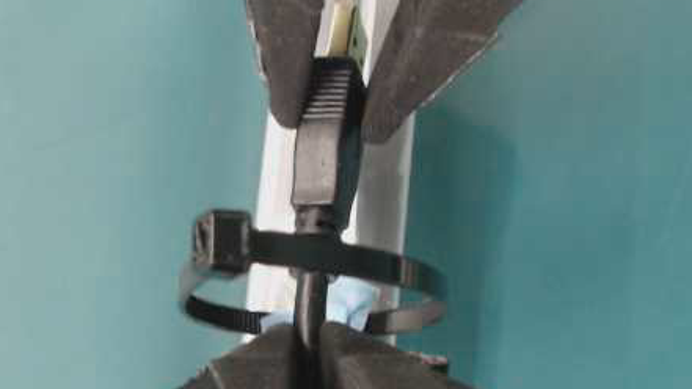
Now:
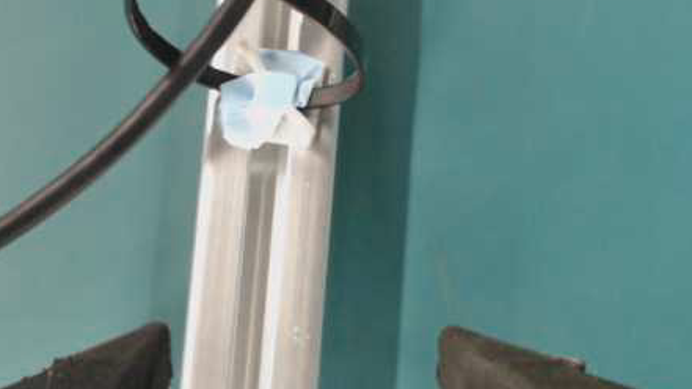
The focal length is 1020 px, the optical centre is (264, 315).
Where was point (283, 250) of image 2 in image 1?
out of view
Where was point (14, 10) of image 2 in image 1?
[27, 200]
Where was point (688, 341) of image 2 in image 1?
out of view
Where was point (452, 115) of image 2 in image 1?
[521, 328]
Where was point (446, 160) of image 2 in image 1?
[514, 381]
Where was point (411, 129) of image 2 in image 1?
[474, 344]
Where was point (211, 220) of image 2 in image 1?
out of view
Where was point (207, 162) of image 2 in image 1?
out of view
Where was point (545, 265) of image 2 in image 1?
out of view
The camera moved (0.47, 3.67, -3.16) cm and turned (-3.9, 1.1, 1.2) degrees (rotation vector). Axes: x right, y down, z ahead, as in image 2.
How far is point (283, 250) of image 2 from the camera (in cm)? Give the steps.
Same point in image 1: out of view, so can't triangulate
Depth ~ 23.1 cm
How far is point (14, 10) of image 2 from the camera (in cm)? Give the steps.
Same point in image 1: (27, 200)
Lens distortion: small
With the camera's turn undone = (27, 200) rotated by (3.9, -1.1, -1.2) degrees = (1, 134)
Disparity in y = 134 - 10 = 124 px
Pixels from centre = 134 - 315 = -181 px
Depth = (focal length * move down - pixels from centre * move ahead) / disparity = (1020 * 3.67 - (-181) * (-3.16)) / 124 = (3743.4 - 571.96) / 124 = 3171.44 / 124 = 25.6 cm
